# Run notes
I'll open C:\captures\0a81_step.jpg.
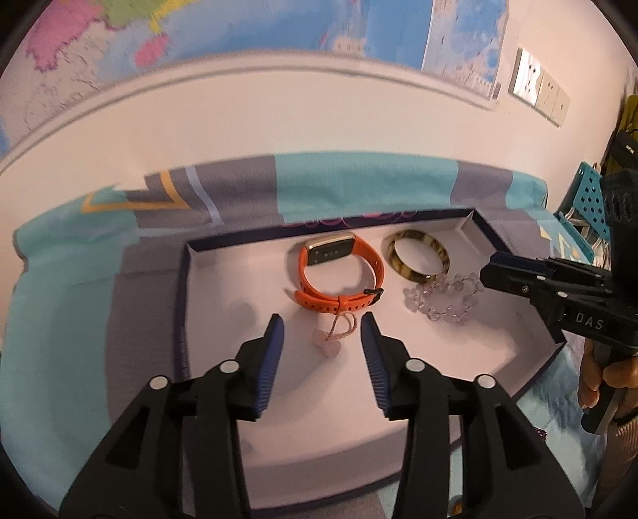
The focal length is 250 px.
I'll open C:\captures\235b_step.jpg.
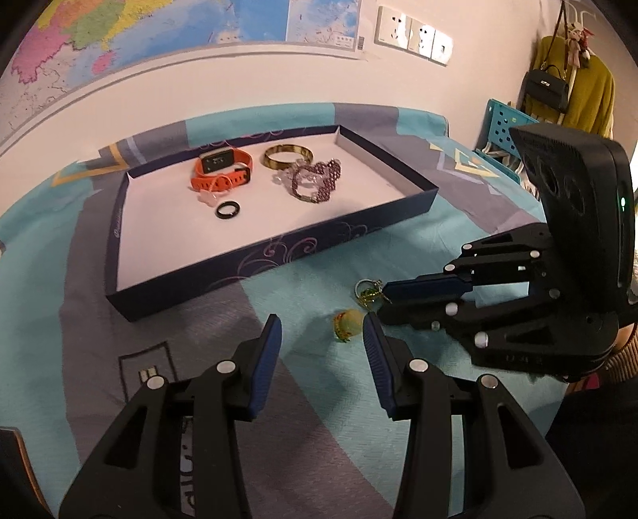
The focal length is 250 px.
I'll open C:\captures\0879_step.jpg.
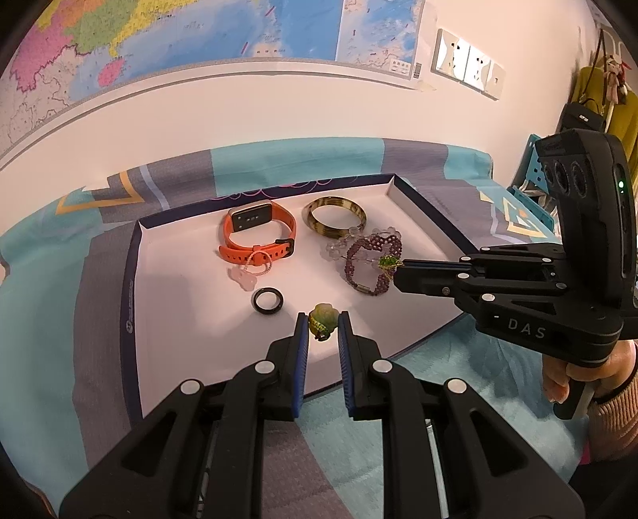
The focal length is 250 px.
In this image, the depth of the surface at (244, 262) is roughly 7.6 in.
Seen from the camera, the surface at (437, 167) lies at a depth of 16.7 in.
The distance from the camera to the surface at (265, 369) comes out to 3.0 in.
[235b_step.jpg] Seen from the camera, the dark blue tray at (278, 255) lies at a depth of 6.6 in.
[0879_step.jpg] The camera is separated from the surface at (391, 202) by 11.7 in.
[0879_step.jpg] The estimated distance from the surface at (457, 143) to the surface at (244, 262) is 19.5 in.
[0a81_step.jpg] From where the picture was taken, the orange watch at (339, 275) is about 7.7 in away.
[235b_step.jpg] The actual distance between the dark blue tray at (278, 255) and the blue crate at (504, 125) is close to 36.4 in.
